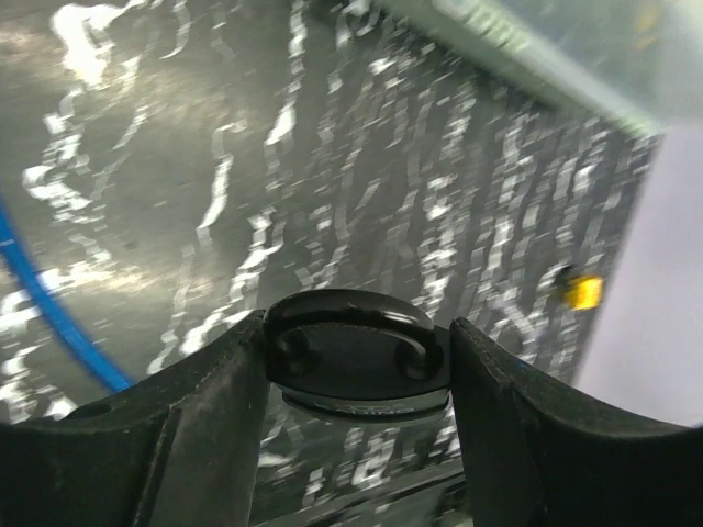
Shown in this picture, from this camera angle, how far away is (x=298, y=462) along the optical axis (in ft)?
1.448

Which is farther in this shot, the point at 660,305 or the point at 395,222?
the point at 660,305

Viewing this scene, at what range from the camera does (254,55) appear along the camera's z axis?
0.307m

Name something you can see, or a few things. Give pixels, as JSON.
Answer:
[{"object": "clear box", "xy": [614, 66]}]

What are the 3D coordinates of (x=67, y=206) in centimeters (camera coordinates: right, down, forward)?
(-15.6, -3.1, 26.5)

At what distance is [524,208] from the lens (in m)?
0.567

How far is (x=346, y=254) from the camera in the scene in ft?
1.330

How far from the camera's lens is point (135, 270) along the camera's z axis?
298 mm

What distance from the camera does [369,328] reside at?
0.129m

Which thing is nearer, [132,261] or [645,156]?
[132,261]

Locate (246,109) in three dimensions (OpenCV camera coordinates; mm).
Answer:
(-68, -101, 314)

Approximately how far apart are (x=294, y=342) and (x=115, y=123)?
7.91 inches

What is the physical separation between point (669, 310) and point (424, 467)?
52.2 cm

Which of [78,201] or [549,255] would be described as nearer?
[78,201]

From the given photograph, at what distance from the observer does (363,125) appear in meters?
0.378

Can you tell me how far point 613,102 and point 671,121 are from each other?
0.093m

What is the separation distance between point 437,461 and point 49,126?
0.557 metres

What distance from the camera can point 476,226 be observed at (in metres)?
0.513
